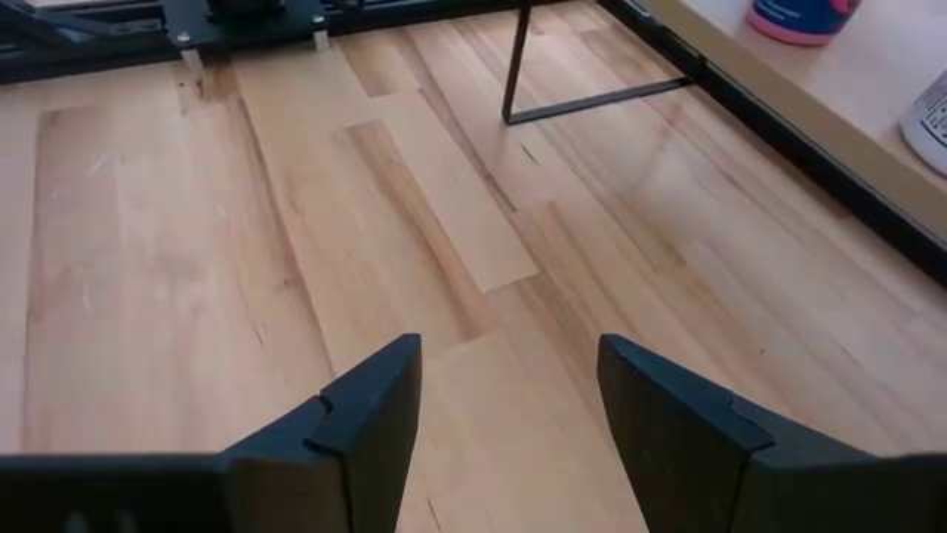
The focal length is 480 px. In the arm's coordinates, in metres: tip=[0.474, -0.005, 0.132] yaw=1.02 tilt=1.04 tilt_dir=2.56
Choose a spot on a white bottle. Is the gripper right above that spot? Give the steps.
White bottle: at (925, 119)
Spot straight below the gripper: (475, 502)
Gap right in the picture ~ 0.138 m
Gap up in the picture ~ 0.083 m
Picture right, in the arm's axes = (cos(yaw), sin(yaw)) = (cos(1.02), sin(1.02)) = (0.523, 0.852)
Picture up, in the arm's axes = (-sin(yaw), cos(yaw)) = (-0.852, 0.523)
Move = gap right * picture right + gap up * picture up = 0.138 * (0.523, 0.852) + 0.083 * (-0.852, 0.523) = (0.001, 0.161) m
New position = tip + move = (0.474, -0.005) + (0.001, 0.161) = (0.475, 0.156) m
Length of the move = sqrt(0.001**2 + 0.161**2) = 0.161 m
Lined up (within 0.02 m)? 0.161 >= 0.02, so no
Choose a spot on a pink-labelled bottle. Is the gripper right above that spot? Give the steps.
Pink-labelled bottle: at (780, 24)
Spot straight below the gripper: (475, 502)
Gap right in the picture ~ 0.114 m
Gap up in the picture ~ 0.146 m
Picture right, in the arm's axes = (cos(yaw), sin(yaw)) = (cos(1.02), sin(1.02)) = (0.523, 0.852)
Picture up, in the arm's axes = (-sin(yaw), cos(yaw)) = (-0.852, 0.523)
Move = gap right * picture right + gap up * picture up = 0.114 * (0.523, 0.852) + 0.146 * (-0.852, 0.523) = (-0.065, 0.173) m
New position = tip + move = (0.474, -0.005) + (-0.065, 0.173) = (0.409, 0.168) m
Length of the move = sqrt((-0.065)**2 + 0.173**2) = 0.185 m
Lined up (within 0.02 m)? 0.185 >= 0.02, so no
